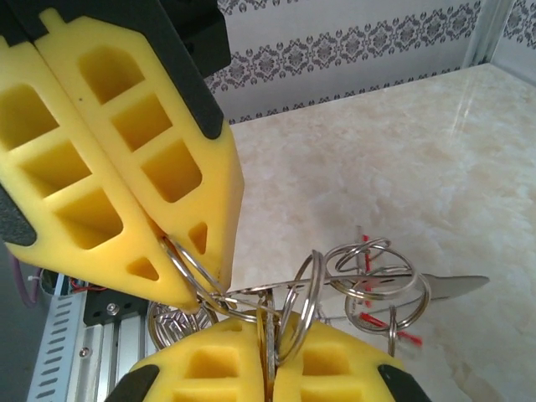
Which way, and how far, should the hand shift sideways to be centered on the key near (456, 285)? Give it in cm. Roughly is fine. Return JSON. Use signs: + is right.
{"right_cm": 20}
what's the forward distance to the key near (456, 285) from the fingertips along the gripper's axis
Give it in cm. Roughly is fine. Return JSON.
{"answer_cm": 21}
